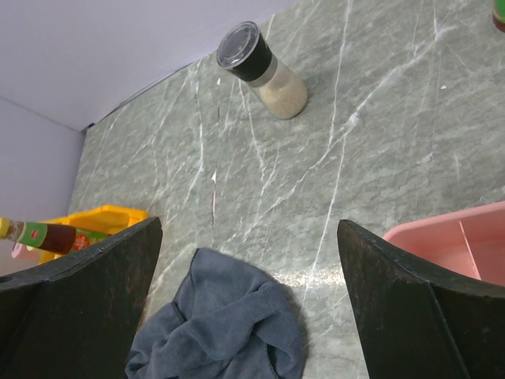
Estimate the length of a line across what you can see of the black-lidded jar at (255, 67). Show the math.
Actual size ~ 13.7 cm
Endpoints: (228, 33), (294, 114)
Apparent size = sqrt((294 - 228)**2 + (114 - 33)**2) = 104 px
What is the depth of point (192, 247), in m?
0.483
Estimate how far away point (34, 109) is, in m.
0.818
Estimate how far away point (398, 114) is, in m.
0.357
